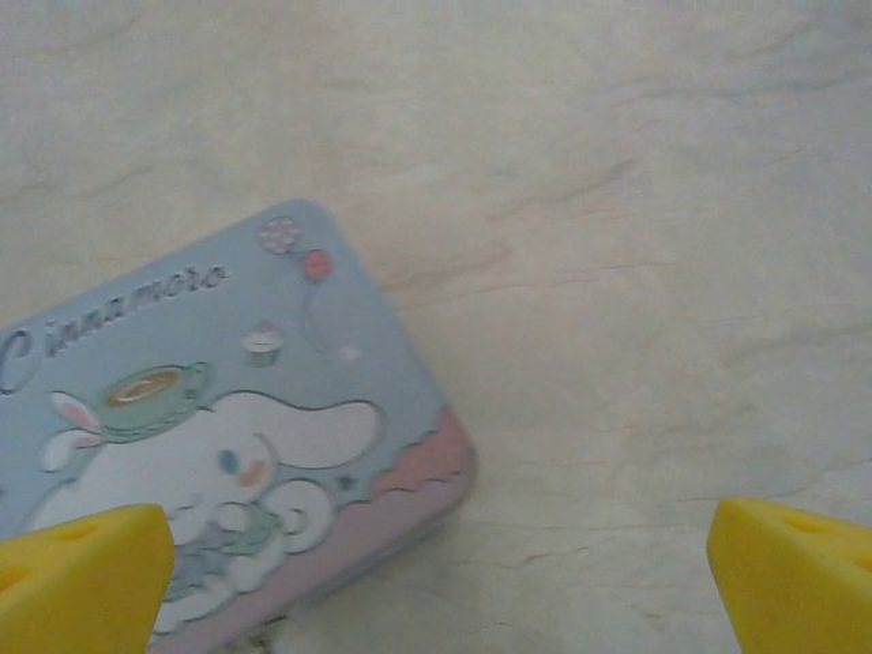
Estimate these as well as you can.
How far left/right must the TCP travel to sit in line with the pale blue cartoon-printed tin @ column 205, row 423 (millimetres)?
left: 73
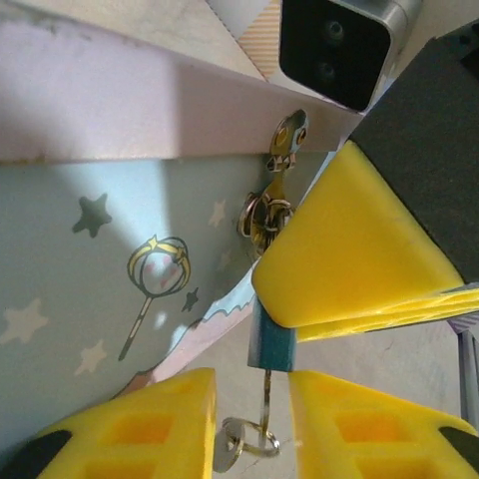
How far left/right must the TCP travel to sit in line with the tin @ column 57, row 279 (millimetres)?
left: 28
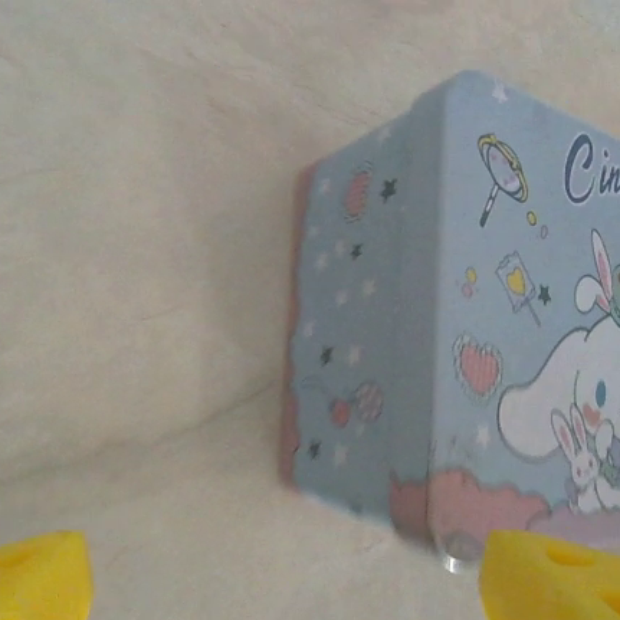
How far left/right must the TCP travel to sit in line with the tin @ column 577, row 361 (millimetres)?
right: 87
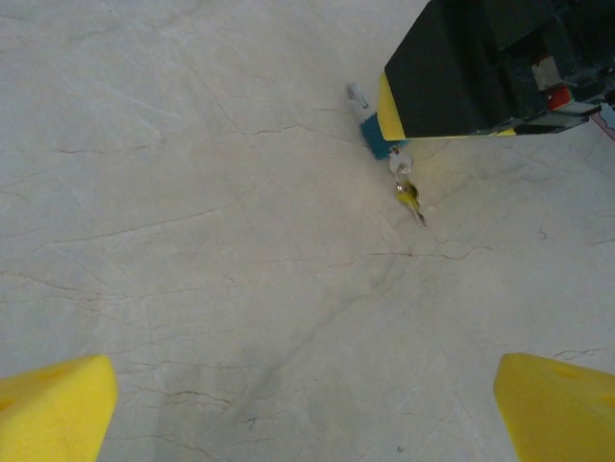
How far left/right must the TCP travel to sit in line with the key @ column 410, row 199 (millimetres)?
right: 64
